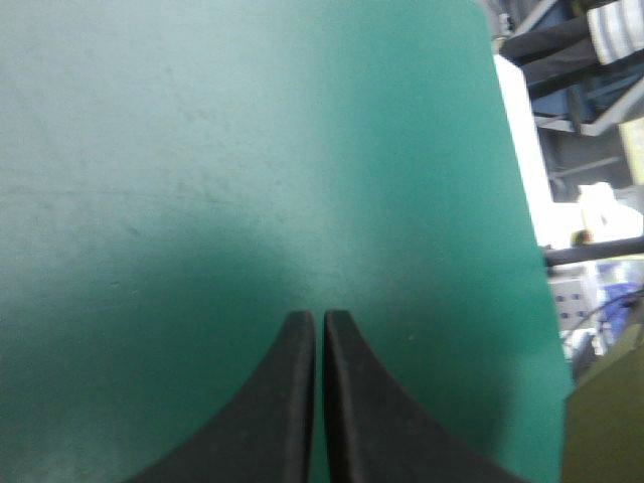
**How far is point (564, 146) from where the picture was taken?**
~3467mm

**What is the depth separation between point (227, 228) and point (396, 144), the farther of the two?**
~173mm

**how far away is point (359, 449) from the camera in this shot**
~65mm

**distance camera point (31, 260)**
~208mm

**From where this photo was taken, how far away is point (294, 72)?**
~375mm

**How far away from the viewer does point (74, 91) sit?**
~241mm

